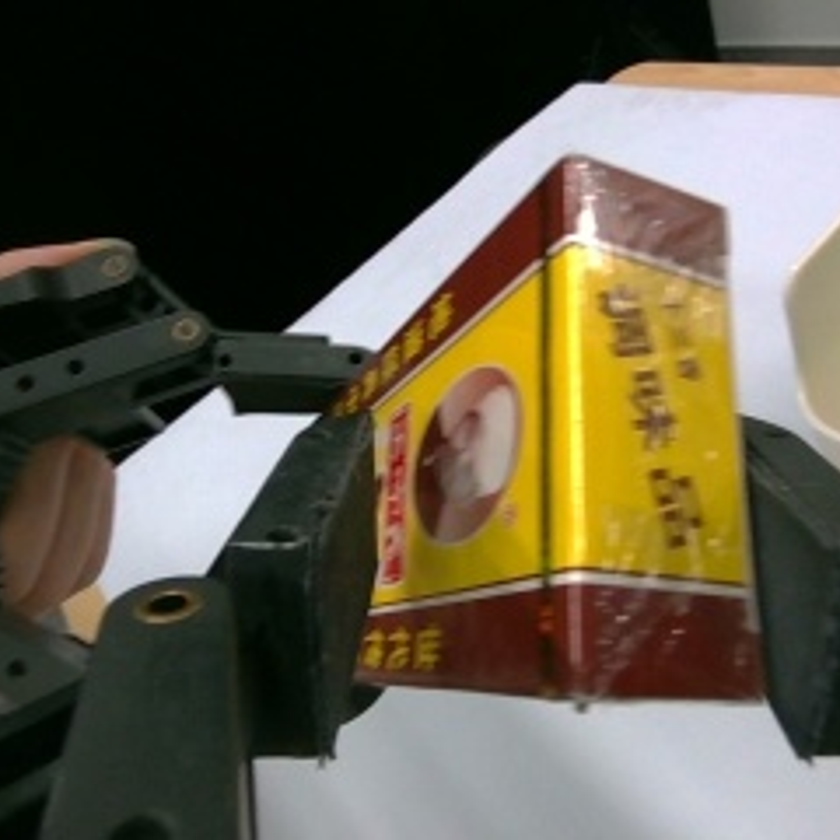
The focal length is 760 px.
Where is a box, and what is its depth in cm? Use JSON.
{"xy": [561, 589], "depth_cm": 8.2}
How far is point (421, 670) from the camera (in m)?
0.107
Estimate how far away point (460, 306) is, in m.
0.113
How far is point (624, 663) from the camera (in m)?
0.081
